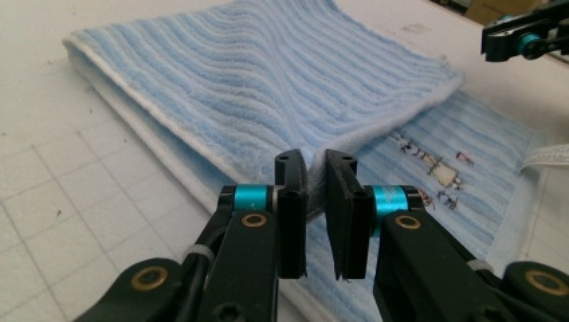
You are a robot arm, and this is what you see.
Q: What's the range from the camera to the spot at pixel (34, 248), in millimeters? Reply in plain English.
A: Seen from the camera, the spot at pixel (34, 248) lies at a depth of 113 mm.
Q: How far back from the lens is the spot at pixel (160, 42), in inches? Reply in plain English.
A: In this image, the depth of the spot at pixel (160, 42) is roughly 8.4 in.
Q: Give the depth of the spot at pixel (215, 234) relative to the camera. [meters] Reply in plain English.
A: The spot at pixel (215, 234) appears at a camera distance of 0.072 m.
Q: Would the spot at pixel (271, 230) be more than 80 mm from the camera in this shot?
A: No.
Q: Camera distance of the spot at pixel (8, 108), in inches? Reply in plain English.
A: The spot at pixel (8, 108) lies at roughly 6.1 in from the camera.
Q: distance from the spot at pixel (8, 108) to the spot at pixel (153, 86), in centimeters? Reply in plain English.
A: The spot at pixel (153, 86) lies at a distance from the spot at pixel (8, 108) of about 7.4 cm.
